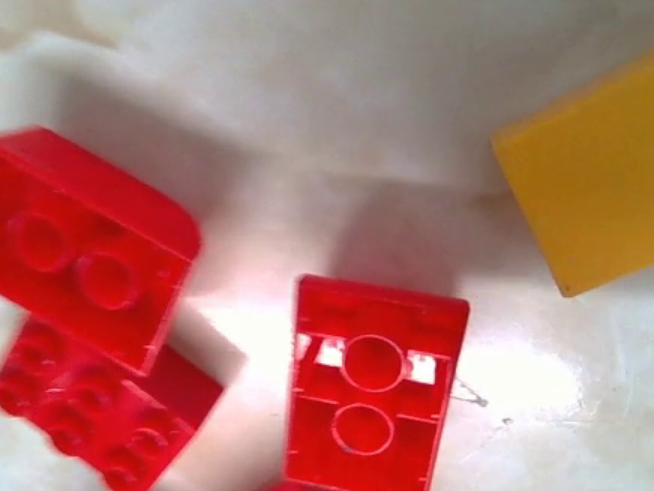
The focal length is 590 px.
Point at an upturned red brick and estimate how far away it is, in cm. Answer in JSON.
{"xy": [371, 391], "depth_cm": 11.7}
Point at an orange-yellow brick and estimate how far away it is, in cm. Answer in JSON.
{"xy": [650, 158], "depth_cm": 9.5}
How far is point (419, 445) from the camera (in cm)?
11.9
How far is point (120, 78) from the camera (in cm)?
12.4
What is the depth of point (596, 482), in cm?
14.0
